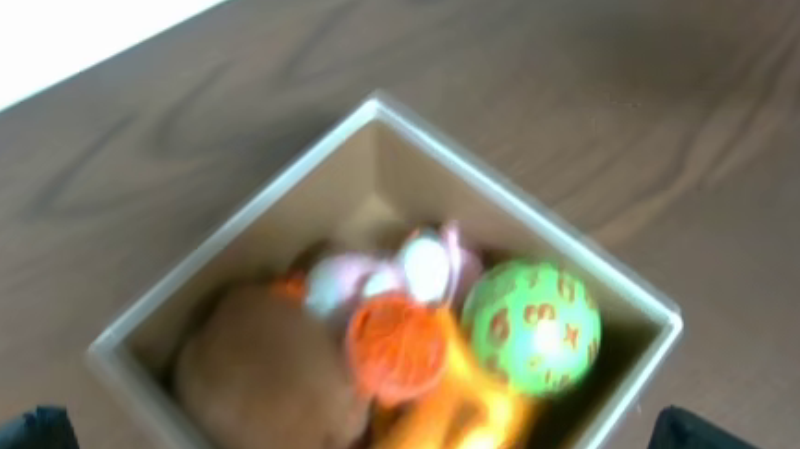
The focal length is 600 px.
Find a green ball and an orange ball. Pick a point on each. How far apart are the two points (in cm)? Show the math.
Green ball: pixel (534, 326), depth ≈ 27.0 cm
Orange ball: pixel (394, 350), depth ≈ 29.0 cm
Difference in the image plane ≈ 6.4 cm
Depth difference = 29.0 − 27.0 = 2.0 cm
Distance = √(difference in the image plane² + depth difference²) = √(6.4² + 2.0²) = 6.7 cm
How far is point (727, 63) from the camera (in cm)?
44.9
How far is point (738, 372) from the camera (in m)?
0.348
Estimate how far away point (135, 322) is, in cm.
29.3
